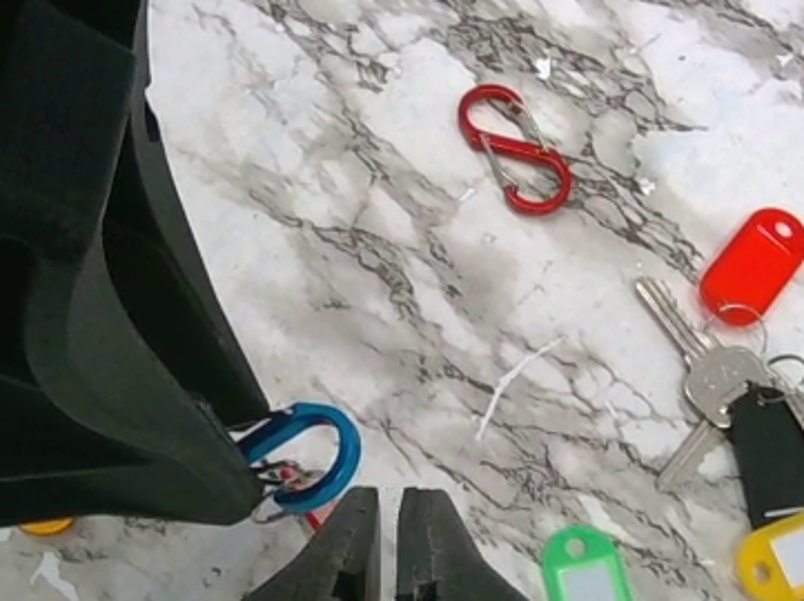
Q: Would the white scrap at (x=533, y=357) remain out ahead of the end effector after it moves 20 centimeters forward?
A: No
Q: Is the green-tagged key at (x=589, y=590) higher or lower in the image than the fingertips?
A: Lower
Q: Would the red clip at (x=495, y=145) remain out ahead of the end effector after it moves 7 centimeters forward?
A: Yes
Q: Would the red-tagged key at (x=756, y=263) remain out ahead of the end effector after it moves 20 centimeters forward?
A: No
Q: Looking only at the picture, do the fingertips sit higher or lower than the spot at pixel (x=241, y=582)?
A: Higher
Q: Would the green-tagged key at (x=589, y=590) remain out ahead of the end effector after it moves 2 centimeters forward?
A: Yes
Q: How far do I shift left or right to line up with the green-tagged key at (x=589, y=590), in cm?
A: Right: 5.1 centimeters
